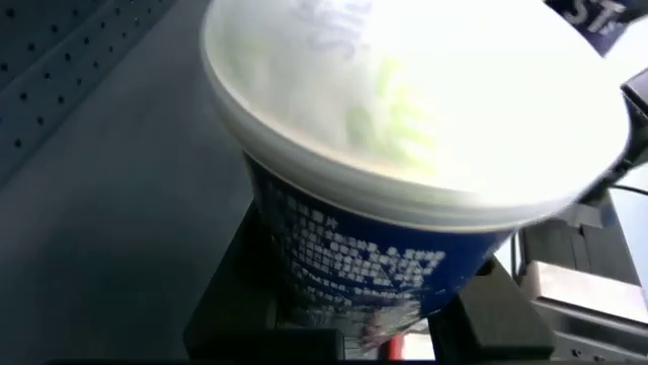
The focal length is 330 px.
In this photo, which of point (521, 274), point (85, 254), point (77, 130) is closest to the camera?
point (85, 254)

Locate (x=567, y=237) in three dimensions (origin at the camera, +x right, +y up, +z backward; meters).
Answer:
(0.345, -0.068, -0.466)

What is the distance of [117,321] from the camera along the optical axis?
0.667 feet

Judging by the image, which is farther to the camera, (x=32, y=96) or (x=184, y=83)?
(x=184, y=83)

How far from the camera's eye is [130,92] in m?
0.31

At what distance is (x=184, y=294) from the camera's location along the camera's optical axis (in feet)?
0.71

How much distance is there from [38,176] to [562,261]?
58.0cm

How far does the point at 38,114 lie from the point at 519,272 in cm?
54.6

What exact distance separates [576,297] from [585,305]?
1.2 cm

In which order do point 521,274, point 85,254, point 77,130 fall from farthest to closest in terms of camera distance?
point 521,274 > point 77,130 > point 85,254

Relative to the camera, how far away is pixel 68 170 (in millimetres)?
256

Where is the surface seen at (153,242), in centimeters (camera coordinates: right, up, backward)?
(-11.9, -3.7, -23.3)

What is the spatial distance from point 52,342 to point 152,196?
0.349 feet

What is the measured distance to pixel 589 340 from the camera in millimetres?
386

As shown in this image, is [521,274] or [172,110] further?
[521,274]

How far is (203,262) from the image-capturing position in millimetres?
231

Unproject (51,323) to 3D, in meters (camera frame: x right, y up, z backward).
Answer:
(-0.162, -0.080, -0.197)

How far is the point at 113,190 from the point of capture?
252mm

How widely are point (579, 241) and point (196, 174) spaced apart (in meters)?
0.51

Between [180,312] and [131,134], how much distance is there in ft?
0.54

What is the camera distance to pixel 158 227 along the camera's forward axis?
0.24 m

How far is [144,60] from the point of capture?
341mm

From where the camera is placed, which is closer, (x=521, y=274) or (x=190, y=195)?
(x=190, y=195)
